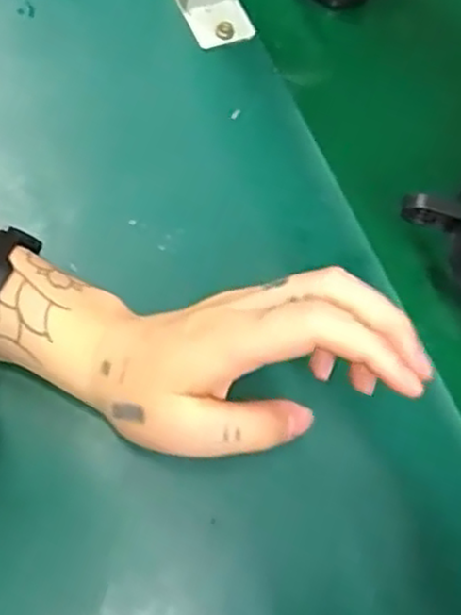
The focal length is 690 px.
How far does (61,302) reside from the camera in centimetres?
33.1

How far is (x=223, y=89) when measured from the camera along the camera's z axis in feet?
1.397

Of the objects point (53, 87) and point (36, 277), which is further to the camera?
point (53, 87)

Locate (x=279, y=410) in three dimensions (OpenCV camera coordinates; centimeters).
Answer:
(2.0, 4.2, 31.9)

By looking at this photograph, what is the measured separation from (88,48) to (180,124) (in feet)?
0.267

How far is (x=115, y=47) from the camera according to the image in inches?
16.85

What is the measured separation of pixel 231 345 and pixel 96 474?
13.2 cm

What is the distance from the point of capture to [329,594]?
374mm

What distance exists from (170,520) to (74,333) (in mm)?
115

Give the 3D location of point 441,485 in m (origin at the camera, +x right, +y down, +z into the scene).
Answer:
(0.102, 0.083, 0.382)

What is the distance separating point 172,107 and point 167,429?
0.217 metres

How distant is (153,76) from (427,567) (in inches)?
12.13

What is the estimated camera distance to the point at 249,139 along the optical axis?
42.4 cm

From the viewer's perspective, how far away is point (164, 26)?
43.0 cm

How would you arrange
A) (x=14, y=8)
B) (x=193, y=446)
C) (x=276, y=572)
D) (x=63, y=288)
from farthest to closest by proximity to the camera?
1. (x=14, y=8)
2. (x=276, y=572)
3. (x=63, y=288)
4. (x=193, y=446)

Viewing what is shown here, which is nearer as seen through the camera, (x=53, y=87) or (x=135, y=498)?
(x=135, y=498)

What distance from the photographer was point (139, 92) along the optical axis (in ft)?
1.413

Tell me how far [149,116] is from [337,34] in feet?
0.505

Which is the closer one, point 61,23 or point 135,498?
point 135,498

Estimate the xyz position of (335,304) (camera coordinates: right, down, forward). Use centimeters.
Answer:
(4.0, -0.3, 28.3)

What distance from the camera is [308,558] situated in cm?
37.9

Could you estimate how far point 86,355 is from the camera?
1.060ft

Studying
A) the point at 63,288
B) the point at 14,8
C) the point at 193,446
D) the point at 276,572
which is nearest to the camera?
the point at 193,446
